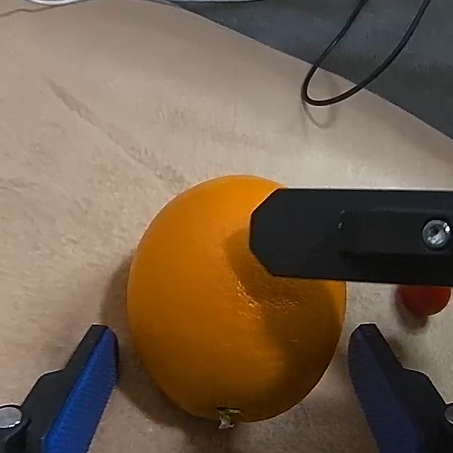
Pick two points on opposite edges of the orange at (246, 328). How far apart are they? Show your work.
True span ≈ 6.3 cm
Edges: (165, 206), (296, 403)
Span in the image = √((296 - 165)² + (403 - 206)²) = 237 px
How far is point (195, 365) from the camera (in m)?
0.098
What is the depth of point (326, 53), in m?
0.304
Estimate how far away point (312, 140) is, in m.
0.242
